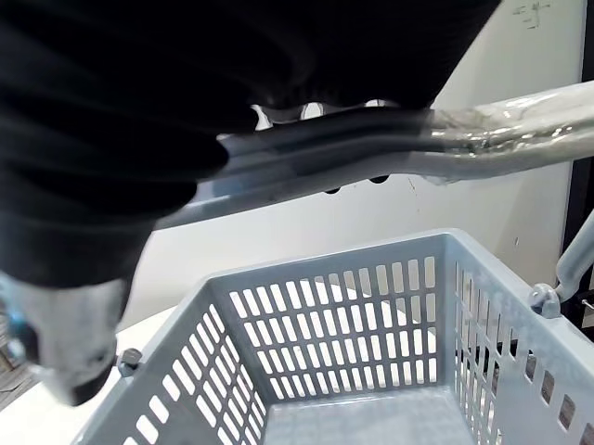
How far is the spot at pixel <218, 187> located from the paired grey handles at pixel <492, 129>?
73 mm.
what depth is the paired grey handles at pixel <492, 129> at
70 mm.
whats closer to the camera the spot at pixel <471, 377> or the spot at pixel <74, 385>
The spot at pixel <74, 385>.
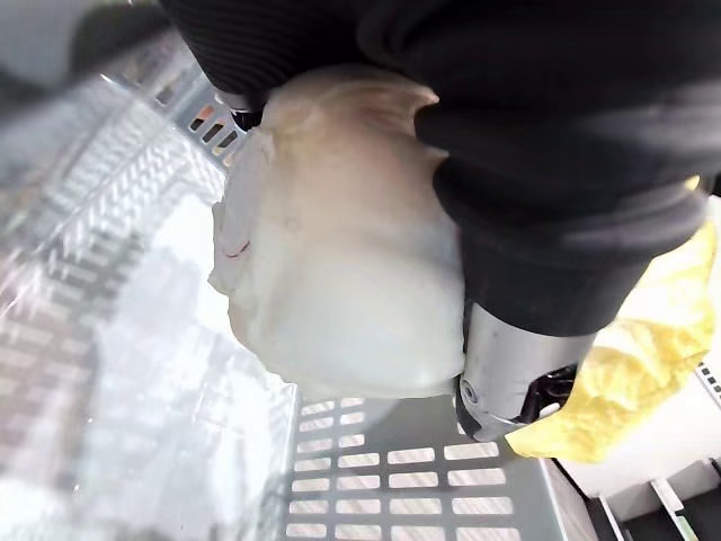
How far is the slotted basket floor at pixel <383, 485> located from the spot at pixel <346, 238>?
210 mm.
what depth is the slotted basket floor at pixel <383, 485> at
227 mm.
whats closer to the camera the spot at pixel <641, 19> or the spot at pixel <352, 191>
The spot at pixel <641, 19>.
